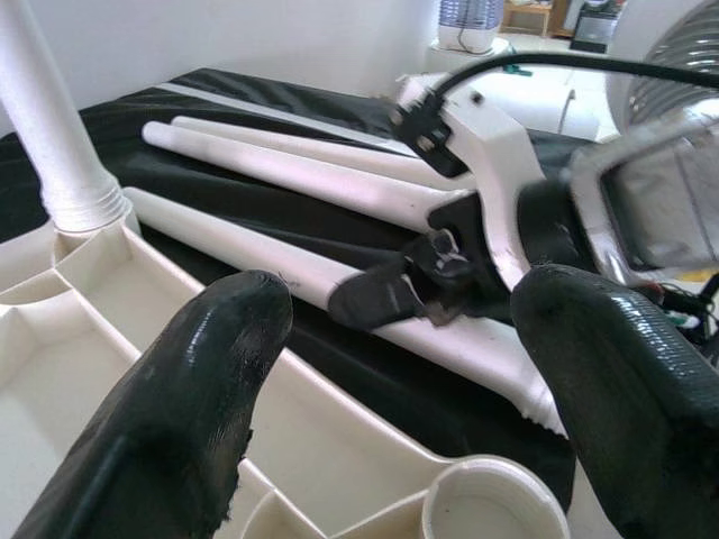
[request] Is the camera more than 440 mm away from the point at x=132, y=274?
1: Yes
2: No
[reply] 2
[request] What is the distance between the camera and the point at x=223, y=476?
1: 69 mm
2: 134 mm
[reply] 1
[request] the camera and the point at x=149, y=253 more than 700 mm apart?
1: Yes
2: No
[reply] 2
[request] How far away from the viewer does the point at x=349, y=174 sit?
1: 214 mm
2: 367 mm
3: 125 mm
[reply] 2
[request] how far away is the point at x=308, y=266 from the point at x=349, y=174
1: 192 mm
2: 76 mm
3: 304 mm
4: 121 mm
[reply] 4
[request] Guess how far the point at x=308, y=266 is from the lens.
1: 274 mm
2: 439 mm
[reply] 1
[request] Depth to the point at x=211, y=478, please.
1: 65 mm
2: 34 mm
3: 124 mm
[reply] 1
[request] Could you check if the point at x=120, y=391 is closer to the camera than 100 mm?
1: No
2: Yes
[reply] 2
